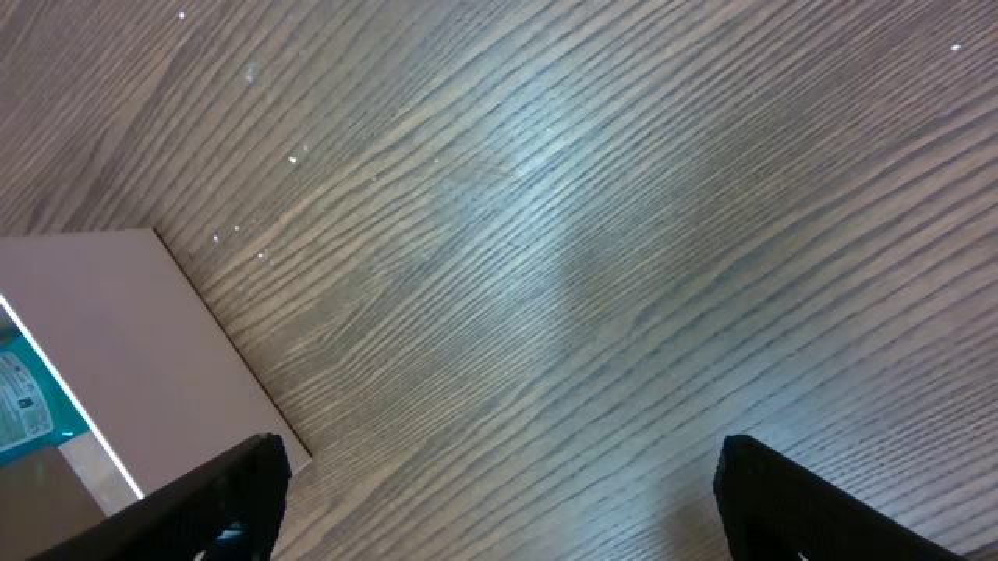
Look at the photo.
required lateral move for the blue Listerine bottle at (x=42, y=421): Left
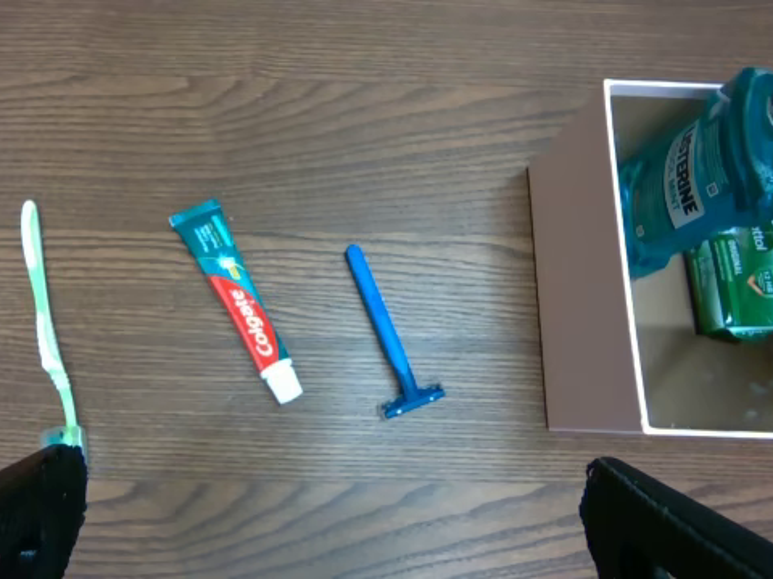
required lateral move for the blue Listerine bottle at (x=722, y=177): Right
